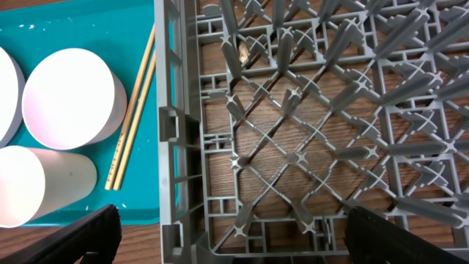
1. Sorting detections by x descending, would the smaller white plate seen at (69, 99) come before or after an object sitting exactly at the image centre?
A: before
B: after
B
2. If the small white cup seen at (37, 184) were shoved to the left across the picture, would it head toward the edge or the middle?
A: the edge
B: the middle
A
